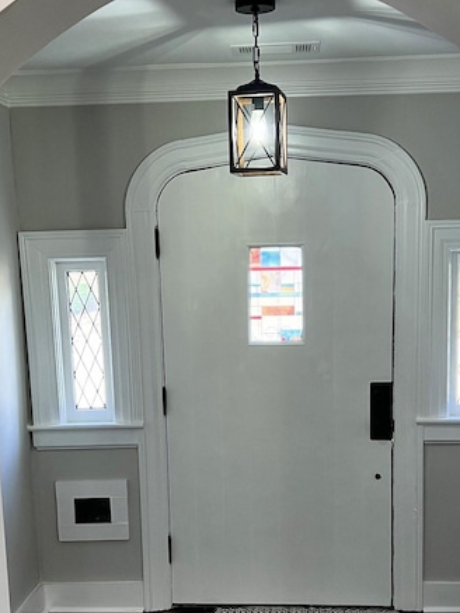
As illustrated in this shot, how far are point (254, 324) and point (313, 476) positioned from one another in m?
0.74

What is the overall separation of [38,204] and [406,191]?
5.32ft

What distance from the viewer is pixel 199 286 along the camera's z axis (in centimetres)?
373

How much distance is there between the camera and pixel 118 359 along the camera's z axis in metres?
3.77

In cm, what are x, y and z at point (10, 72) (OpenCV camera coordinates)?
(-48, -51, 190)

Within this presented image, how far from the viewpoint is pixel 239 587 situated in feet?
12.4

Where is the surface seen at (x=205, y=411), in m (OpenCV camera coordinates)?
(-0.11, 0.48, 3.75)

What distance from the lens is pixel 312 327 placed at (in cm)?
369

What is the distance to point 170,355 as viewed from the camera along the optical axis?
3.76m

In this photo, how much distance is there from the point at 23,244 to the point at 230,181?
97 centimetres

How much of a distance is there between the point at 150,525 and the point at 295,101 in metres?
2.00

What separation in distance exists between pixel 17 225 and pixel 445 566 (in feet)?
8.17

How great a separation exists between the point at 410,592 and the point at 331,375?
1.08 meters

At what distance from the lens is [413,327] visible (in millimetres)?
3628

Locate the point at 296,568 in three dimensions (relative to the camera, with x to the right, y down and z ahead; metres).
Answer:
(0.31, 1.22, 3.72)

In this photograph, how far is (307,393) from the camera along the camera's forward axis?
3693 mm

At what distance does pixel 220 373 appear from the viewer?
3736 mm

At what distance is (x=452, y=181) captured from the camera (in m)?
3.62
